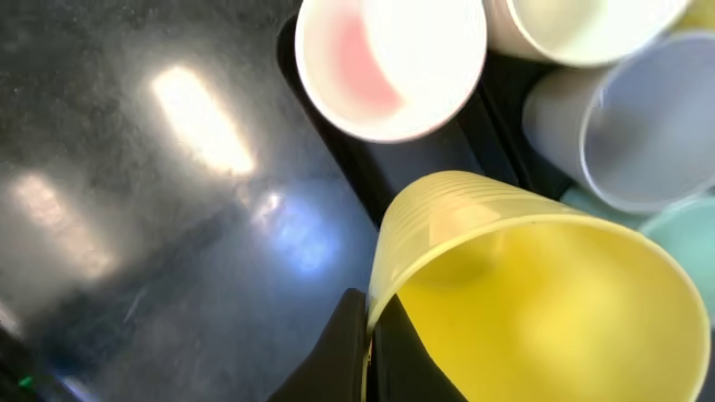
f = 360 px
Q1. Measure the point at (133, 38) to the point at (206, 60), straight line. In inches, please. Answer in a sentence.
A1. The point at (133, 38) and the point at (206, 60) sit about 1.7 inches from each other.

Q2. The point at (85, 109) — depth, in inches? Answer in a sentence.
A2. In camera coordinates, the point at (85, 109) has a depth of 9.0 inches.

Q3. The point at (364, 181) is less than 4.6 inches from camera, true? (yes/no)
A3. no

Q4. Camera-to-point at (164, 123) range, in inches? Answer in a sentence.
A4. The camera depth at the point at (164, 123) is 9.2 inches.

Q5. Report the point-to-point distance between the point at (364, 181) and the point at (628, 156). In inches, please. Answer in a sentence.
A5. The distance separating the point at (364, 181) and the point at (628, 156) is roughly 6.2 inches.

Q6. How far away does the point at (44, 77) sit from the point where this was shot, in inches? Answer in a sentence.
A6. In this image, the depth of the point at (44, 77) is roughly 8.8 inches.

